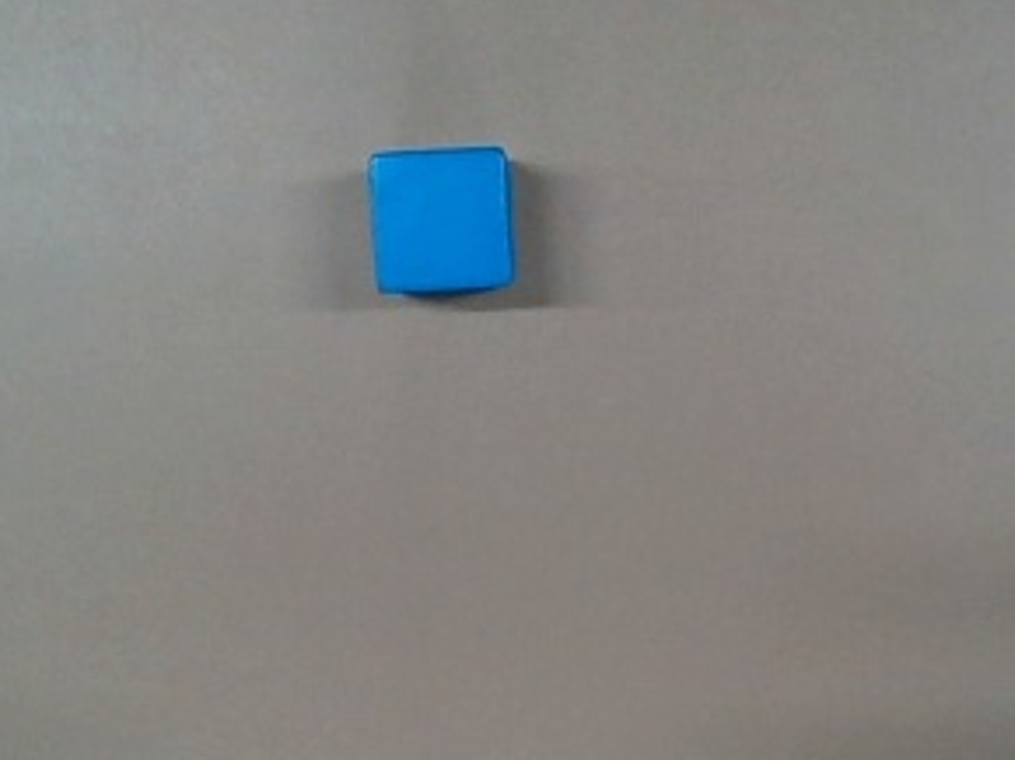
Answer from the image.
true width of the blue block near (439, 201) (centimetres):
5
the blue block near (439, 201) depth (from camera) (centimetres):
47
